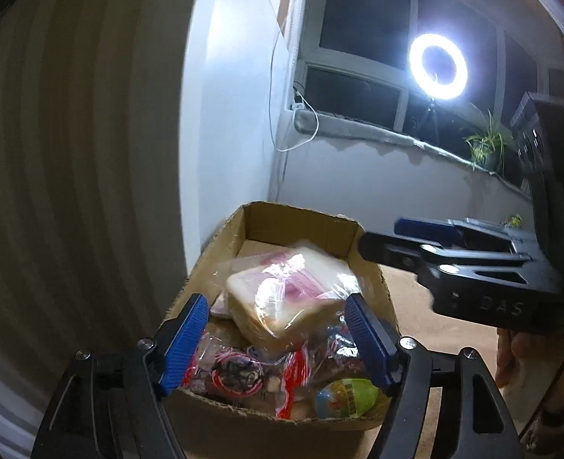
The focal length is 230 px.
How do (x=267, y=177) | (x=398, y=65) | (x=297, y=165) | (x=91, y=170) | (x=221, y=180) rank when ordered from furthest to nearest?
(x=398, y=65) → (x=297, y=165) → (x=267, y=177) → (x=221, y=180) → (x=91, y=170)

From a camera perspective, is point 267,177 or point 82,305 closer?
point 82,305

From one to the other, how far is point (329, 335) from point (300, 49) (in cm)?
155.8

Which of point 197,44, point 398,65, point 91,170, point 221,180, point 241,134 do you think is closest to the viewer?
point 197,44

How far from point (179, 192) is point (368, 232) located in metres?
0.120

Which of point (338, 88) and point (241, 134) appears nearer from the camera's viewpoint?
point (241, 134)

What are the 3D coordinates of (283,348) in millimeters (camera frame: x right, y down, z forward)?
(2, 86, 155)

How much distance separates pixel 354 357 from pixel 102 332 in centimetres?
29.2

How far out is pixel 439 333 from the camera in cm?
22.4

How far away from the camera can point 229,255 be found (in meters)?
0.270

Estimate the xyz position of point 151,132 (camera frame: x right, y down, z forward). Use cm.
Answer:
(-8.0, -6.1, 11.9)

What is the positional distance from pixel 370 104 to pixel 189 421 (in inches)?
65.47

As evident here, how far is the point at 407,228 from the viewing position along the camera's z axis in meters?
0.167

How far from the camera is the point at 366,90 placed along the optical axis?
126.2cm

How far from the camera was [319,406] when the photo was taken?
0.428 feet

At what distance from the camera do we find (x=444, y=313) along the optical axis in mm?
74

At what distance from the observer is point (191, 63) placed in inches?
4.20

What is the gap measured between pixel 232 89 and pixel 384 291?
256 mm

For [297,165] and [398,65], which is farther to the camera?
[398,65]

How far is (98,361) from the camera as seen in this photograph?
55 millimetres

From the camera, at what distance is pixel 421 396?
1.79 inches

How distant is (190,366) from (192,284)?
0.222 feet

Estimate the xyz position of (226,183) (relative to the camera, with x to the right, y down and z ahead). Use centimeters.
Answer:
(-6.7, -5.6, 27.3)
